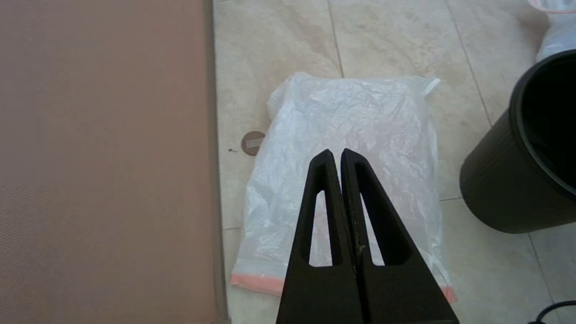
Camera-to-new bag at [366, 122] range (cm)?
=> 66.1 centimetres.
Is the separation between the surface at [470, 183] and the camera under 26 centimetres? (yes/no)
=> No.
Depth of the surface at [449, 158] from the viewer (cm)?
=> 72.3 centimetres.
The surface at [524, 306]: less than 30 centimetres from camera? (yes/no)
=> No.
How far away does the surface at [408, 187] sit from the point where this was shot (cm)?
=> 60.4 centimetres.
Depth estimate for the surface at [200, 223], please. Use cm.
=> 56.6 centimetres.
